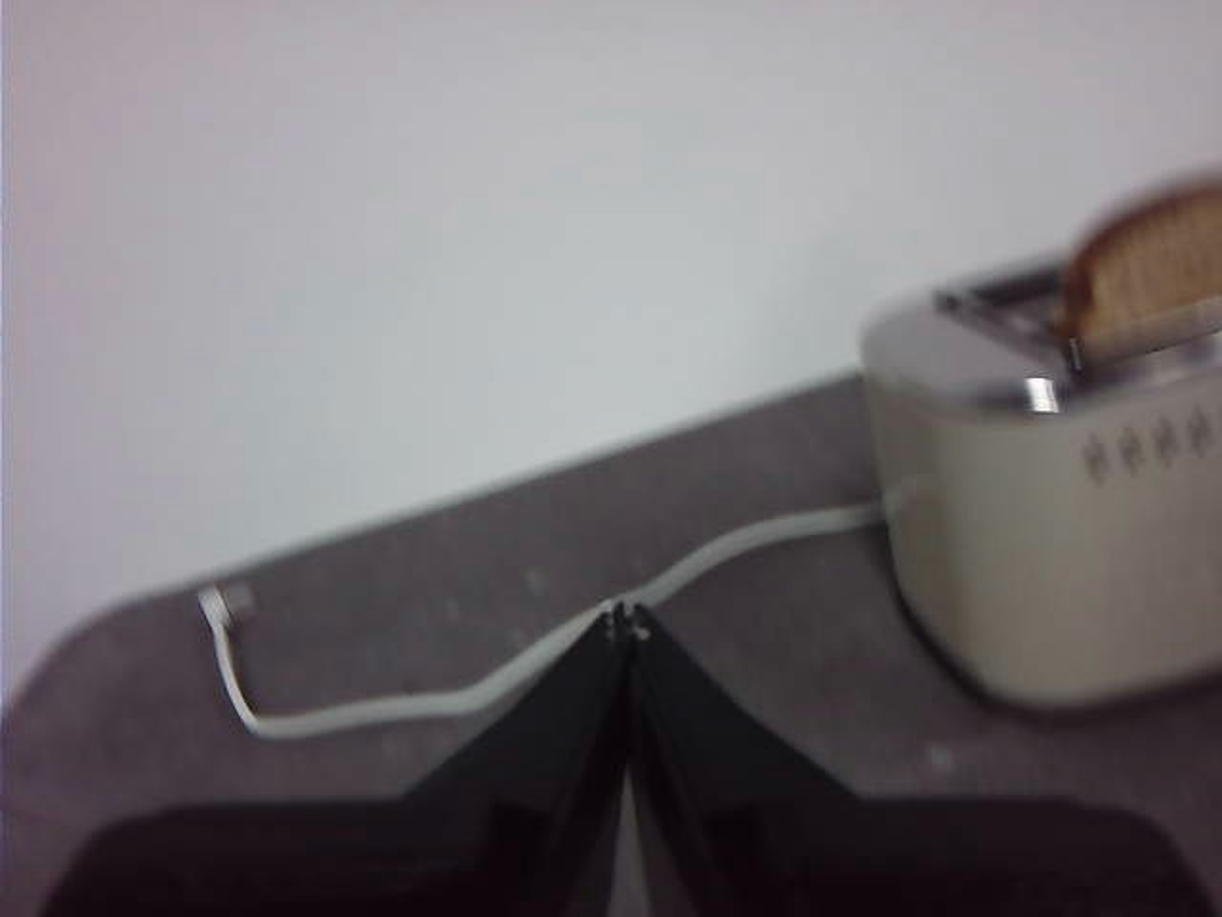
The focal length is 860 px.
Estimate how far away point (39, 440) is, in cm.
73.2
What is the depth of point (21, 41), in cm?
62.5
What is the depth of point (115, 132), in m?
0.658
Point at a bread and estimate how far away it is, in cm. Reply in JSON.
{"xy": [1142, 281], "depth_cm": 33.5}
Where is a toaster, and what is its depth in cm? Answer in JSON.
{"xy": [1054, 486], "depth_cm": 33.8}
